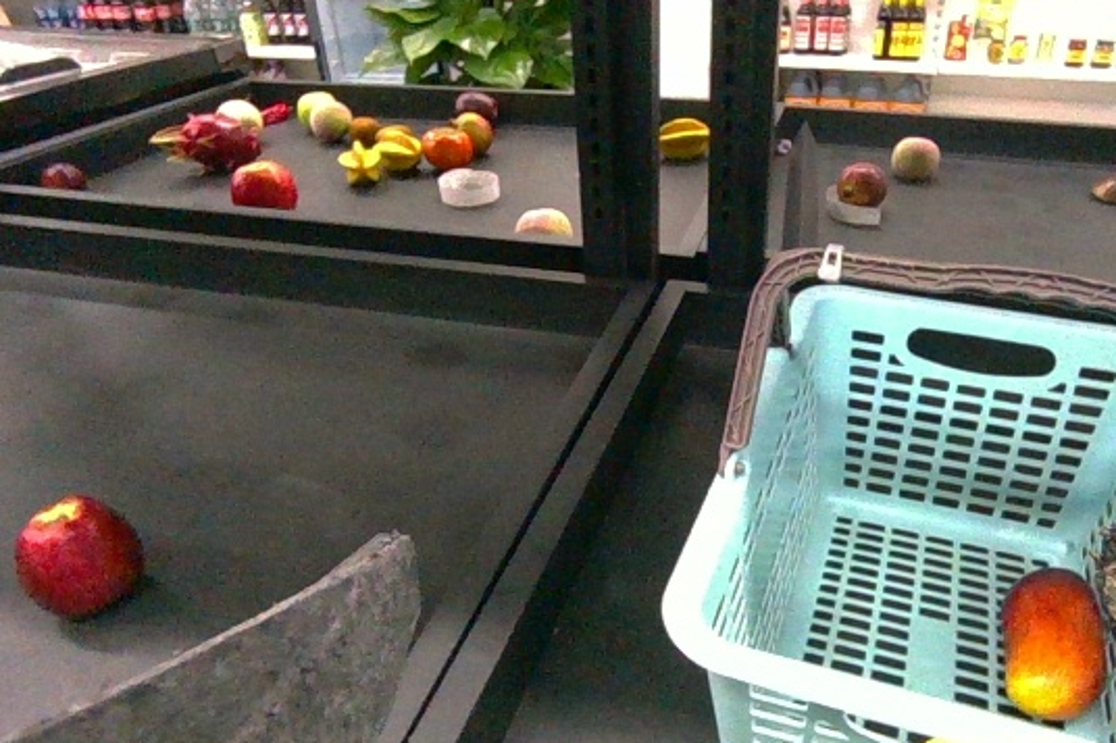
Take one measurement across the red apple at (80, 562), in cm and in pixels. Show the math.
Real span ≈ 8.9 cm
Edges: (48, 505), (107, 608)
Span in pixels = √((107 - 48)² + (608 - 505)²) = 119 px
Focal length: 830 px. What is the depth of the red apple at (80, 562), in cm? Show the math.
Depth = focal length · real span / span in pixels = 830 · 8.9 / 119 = 62.1 cm
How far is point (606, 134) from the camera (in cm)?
88.6
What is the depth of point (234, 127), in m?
1.50
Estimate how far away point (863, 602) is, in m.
0.63
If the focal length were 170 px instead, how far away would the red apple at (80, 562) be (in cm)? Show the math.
Depth = focal length · real span / span in pixels = 170 · 8.9 / 119 = 12.7 cm
